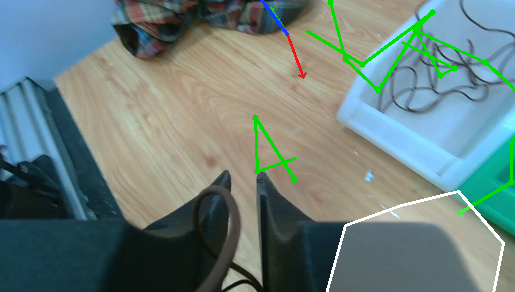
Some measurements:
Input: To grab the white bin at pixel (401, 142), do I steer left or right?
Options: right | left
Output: right
